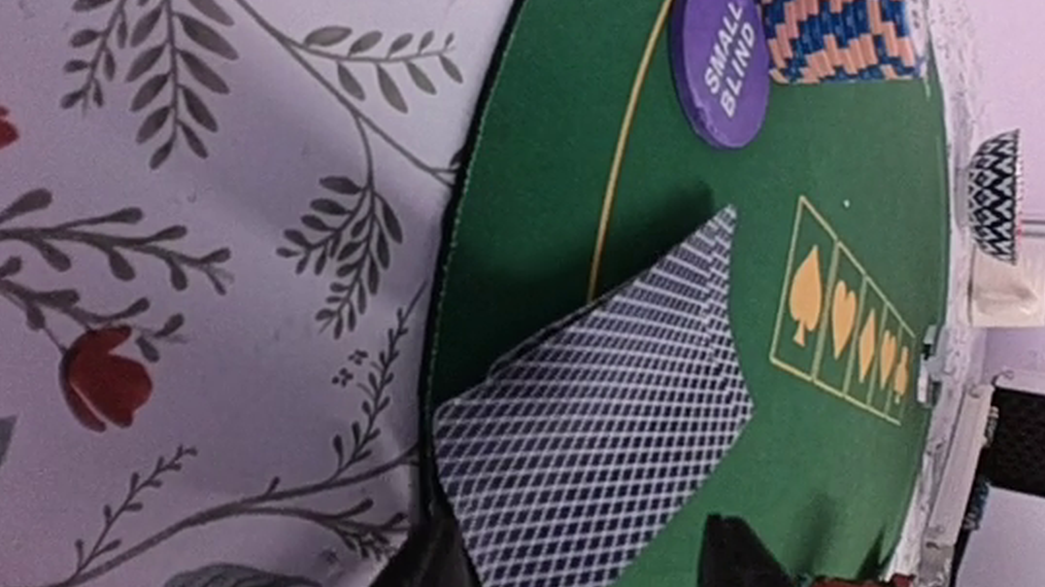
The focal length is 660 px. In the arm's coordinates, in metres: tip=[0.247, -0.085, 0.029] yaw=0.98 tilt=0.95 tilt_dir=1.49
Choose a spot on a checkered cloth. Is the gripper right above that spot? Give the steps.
Checkered cloth: pixel (597, 424)
Where the gripper would land: (498, 510)
Offset right in the picture ~ 0.025 m
Offset up in the picture ~ 0.009 m
Picture right, in the arm's axes = (cos(yaw), sin(yaw)) = (cos(0.98), sin(0.98)) = (0.557, 0.830)
Picture up, in the arm's axes = (-sin(yaw), cos(yaw)) = (-0.830, 0.557)
Move = offset right * picture right + offset up * picture up = 0.025 * (0.557, 0.830) + 0.009 * (-0.830, 0.557) = (0.006, 0.026) m
Target = tip + move = (0.247, -0.085) + (0.006, 0.026) = (0.253, -0.059) m
Distance to move = sqrt(0.006**2 + 0.026**2) = 0.027 m
Lined up (within 0.02 m)? 0.027 >= 0.02, so no
